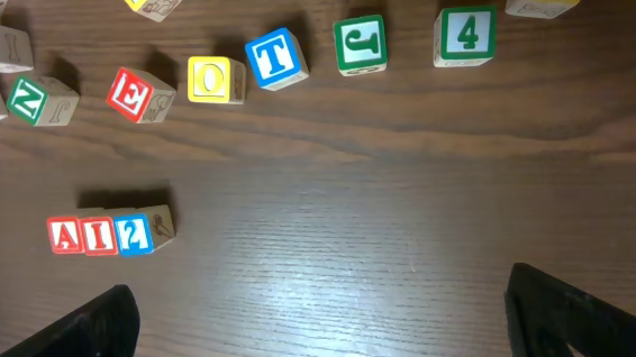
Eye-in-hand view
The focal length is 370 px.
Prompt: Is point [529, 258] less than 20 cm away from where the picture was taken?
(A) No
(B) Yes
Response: (A)

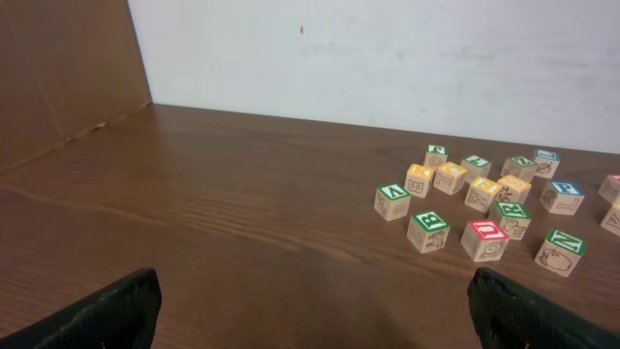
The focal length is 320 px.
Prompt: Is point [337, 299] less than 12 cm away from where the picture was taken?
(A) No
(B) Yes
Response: (A)

